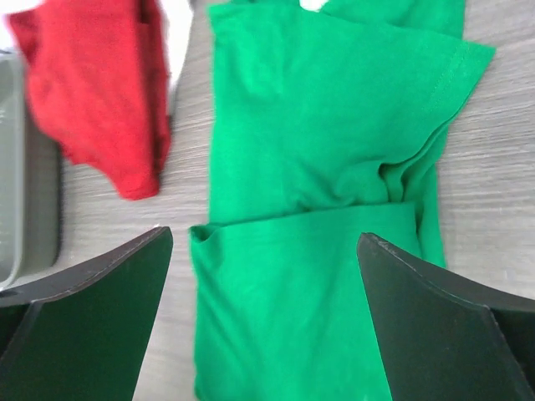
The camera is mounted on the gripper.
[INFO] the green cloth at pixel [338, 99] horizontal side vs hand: right
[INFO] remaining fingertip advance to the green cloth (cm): 14.9
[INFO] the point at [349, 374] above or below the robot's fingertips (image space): below
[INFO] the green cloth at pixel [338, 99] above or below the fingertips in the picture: above
